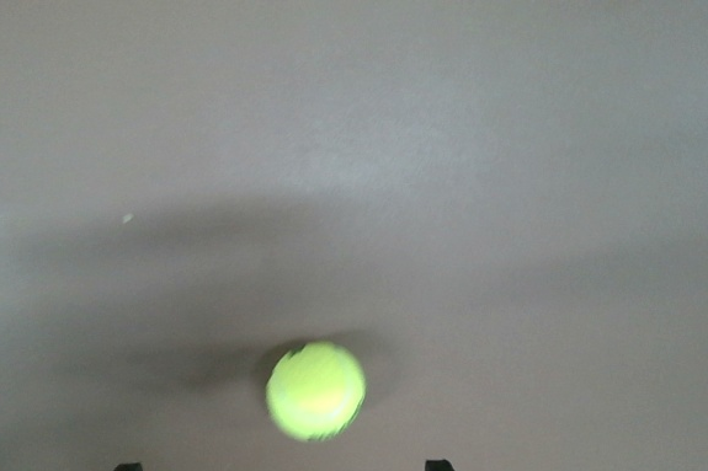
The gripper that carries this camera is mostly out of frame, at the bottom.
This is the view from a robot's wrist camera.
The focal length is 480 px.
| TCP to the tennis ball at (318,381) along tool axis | 15.5 centimetres |
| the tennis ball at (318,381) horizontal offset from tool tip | right 1.3 centimetres |
